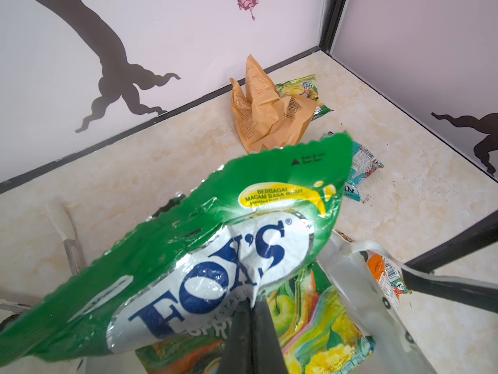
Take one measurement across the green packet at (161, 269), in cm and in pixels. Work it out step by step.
True span ≈ 4.6 cm
Edge pixels: (134, 229), (201, 326)
Span in pixels = √((201 - 134)² + (326 - 229)²) = 118 px
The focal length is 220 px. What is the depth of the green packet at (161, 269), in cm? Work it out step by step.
Distance from the camera = focal length × true span / span in pixels = 220 × 4.6 / 118 = 8.6 cm
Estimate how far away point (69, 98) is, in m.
0.437
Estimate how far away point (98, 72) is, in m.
0.437
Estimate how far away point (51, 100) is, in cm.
42.3
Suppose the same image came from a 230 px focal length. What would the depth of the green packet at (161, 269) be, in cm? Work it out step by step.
Distance from the camera = focal length × true span / span in pixels = 230 × 4.6 / 118 = 9.0 cm
